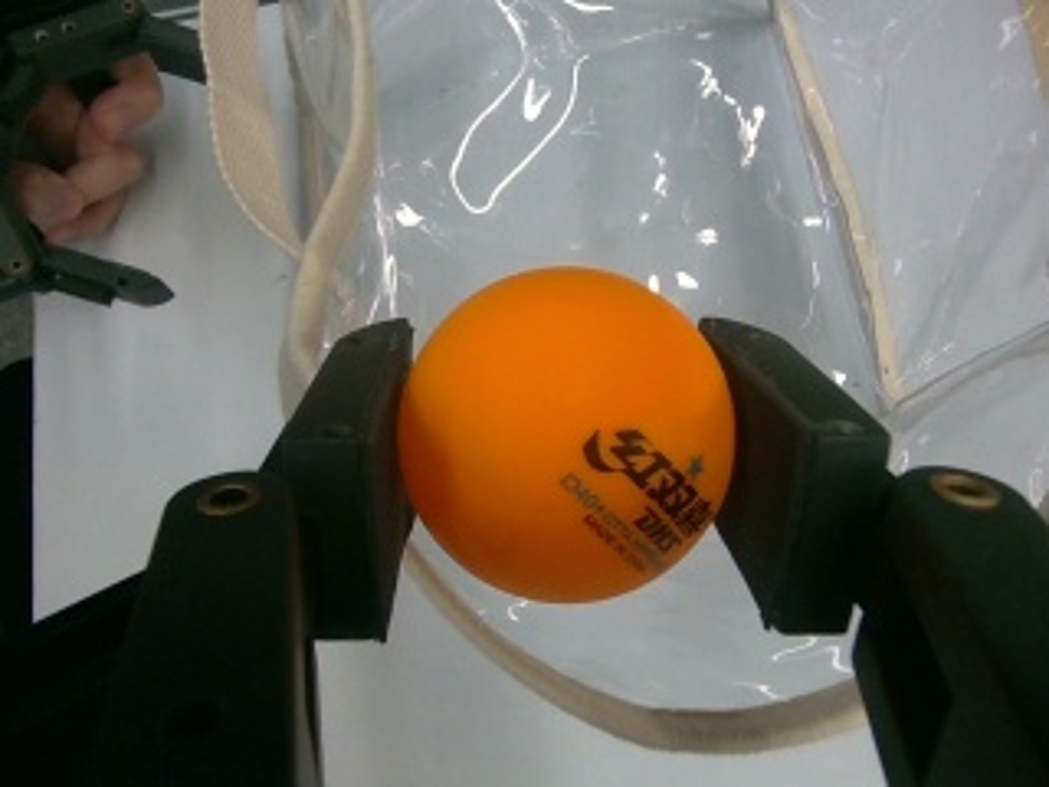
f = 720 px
Question: Edge to edge, how wide is the small glossy orange ping-pong ball near (568, 418) (m)? Return JSON.
Answer: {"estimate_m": 0.042}

